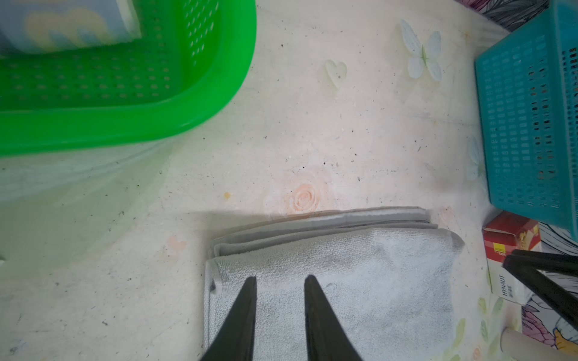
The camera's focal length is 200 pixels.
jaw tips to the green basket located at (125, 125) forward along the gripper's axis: 2.9 centimeters
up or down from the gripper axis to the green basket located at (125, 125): up
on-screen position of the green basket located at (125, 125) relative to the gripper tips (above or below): above
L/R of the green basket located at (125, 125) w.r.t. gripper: left
